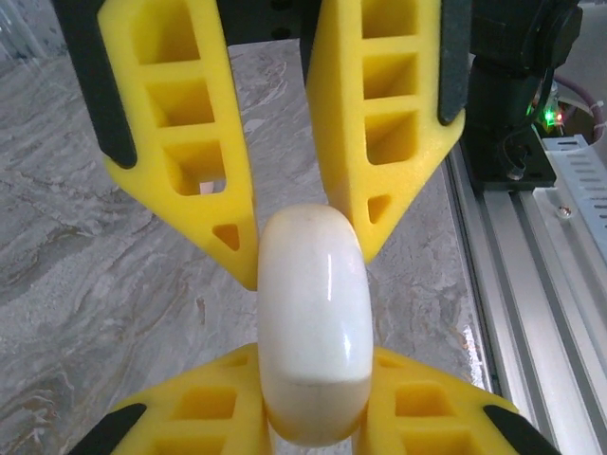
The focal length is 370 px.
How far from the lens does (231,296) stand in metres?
0.285

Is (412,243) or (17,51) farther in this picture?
(17,51)

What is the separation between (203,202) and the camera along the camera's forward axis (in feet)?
0.234

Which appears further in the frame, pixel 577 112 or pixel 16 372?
pixel 577 112

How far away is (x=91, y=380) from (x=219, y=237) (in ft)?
0.798

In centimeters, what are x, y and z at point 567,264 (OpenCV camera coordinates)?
(19.3, 2.7, 27.4)

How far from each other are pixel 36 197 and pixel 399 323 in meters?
0.385

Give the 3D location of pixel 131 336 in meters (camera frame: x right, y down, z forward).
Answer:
(-0.130, 0.079, 0.271)

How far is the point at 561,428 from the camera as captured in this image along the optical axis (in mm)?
207

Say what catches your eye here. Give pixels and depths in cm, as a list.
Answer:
- charging case (313,322): 5.9 cm

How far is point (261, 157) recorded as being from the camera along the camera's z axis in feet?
1.288

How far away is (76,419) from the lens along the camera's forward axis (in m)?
0.236

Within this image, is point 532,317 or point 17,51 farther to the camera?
point 17,51

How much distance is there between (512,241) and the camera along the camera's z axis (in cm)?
29.3

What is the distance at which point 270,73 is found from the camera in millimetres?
511

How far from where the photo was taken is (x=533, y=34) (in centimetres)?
27.5

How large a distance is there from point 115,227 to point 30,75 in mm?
433

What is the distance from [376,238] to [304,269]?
23mm
